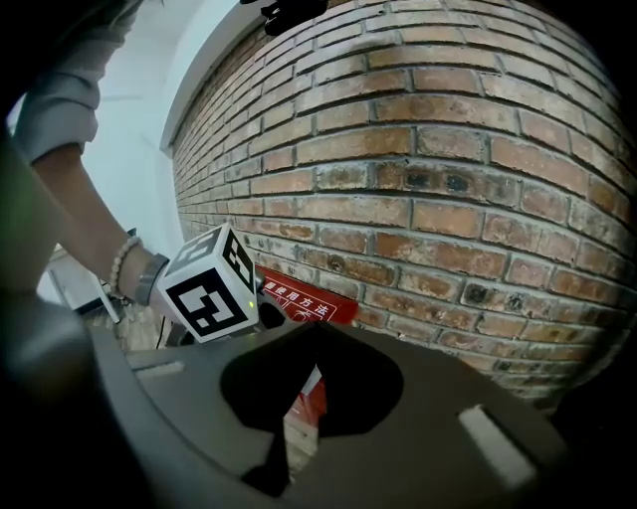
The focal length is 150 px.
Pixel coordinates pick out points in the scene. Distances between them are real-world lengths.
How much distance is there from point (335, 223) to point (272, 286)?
224 mm

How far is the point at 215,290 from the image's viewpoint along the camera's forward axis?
3.77 inches

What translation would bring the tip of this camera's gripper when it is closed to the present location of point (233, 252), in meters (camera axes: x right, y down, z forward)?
(-0.067, -0.051, 0.015)

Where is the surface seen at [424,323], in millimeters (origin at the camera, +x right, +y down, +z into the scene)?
(219, 153, 254)

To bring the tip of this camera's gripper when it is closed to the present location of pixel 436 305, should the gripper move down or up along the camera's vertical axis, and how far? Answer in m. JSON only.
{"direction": "down", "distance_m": 0.054}

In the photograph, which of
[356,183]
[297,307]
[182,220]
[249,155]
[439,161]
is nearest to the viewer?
[439,161]

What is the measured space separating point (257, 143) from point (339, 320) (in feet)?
1.614

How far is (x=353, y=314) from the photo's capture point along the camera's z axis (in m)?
0.286

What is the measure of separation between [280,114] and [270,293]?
44.2 cm

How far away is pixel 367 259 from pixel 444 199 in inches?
6.78

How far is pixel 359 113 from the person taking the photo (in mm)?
208

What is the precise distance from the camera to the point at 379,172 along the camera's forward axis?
228 millimetres

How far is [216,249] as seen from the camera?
0.323ft

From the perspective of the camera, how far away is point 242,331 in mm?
128

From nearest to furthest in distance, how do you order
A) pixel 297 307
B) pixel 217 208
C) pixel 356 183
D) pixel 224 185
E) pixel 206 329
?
1. pixel 206 329
2. pixel 356 183
3. pixel 297 307
4. pixel 224 185
5. pixel 217 208

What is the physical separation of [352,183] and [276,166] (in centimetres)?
20.9

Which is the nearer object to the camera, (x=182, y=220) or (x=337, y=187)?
(x=337, y=187)

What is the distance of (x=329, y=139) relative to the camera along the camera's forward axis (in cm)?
25.4

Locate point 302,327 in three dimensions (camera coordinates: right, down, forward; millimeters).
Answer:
(-11, 52, 93)

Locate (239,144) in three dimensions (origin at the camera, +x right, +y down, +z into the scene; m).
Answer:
(-0.258, -0.345, 0.402)

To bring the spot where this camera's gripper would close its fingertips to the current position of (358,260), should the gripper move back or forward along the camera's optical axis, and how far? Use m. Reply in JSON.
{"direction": "forward", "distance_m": 0.195}

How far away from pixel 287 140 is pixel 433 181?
1.033 ft

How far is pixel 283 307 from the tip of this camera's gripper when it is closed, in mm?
218

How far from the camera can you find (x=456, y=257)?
0.196 m

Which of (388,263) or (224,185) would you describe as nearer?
(388,263)

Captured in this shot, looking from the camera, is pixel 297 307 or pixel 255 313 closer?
pixel 255 313

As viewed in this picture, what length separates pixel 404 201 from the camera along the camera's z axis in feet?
0.727
